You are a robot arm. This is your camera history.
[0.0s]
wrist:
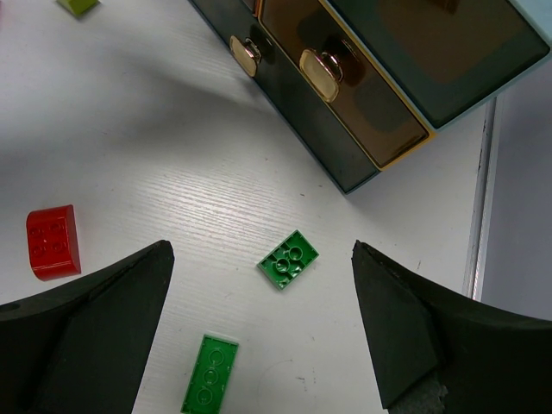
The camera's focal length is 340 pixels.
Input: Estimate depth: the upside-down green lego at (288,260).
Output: Roughly 31.3 centimeters.
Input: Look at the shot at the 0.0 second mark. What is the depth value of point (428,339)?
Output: Roughly 7.7 centimeters.
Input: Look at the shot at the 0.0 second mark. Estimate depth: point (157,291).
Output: Roughly 13.3 centimeters.
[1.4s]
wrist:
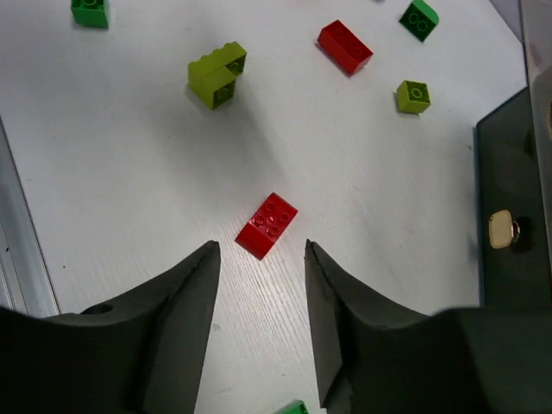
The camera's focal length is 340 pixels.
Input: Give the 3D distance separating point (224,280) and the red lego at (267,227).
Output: Roughly 6.1 centimeters.
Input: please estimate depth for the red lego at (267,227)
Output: Roughly 31.0 centimeters.
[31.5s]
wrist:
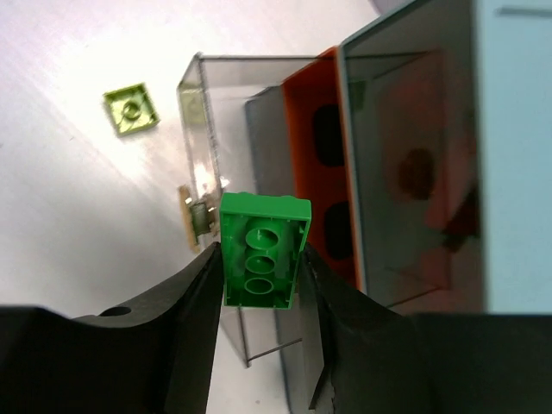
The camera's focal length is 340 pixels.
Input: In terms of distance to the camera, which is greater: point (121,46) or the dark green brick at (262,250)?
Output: Point (121,46).
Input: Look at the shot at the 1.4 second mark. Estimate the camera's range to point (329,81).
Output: Roughly 41.1 centimeters.
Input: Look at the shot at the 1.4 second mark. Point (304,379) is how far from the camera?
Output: Roughly 29.3 centimeters.
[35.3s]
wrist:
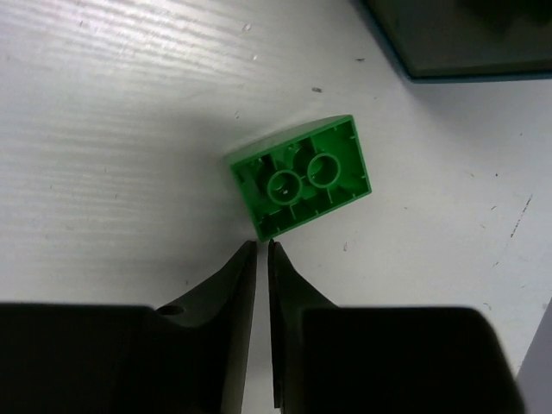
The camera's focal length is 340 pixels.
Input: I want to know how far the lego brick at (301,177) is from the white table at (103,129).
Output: Roughly 7.3 centimeters.
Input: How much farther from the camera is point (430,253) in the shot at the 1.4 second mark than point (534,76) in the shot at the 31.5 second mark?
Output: 24.0 centimeters.
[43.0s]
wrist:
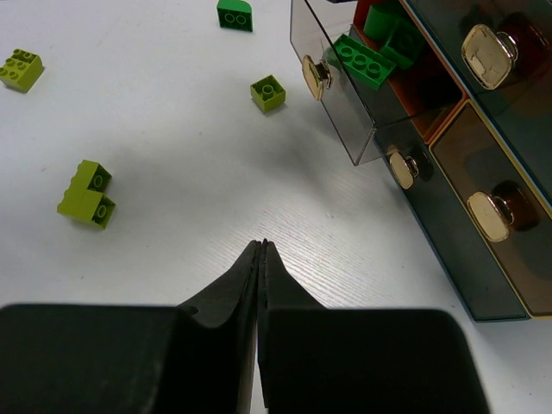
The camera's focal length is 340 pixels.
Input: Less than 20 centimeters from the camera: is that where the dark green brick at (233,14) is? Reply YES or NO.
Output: NO.
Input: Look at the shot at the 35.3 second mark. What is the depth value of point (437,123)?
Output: Roughly 15.5 centimeters.
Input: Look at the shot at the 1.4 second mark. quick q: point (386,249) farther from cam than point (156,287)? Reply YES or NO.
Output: YES.
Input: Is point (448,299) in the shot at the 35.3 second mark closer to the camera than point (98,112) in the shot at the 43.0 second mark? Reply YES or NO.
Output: YES.
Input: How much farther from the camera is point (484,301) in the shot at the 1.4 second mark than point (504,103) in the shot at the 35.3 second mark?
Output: 19.7 centimeters.
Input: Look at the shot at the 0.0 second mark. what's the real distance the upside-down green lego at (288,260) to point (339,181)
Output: Roughly 9.5 centimeters.
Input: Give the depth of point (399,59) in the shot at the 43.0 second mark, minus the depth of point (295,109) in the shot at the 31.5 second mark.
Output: 8.3 centimeters.
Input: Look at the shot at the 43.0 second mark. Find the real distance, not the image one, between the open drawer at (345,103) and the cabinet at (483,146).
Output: Roughly 10.8 centimeters.
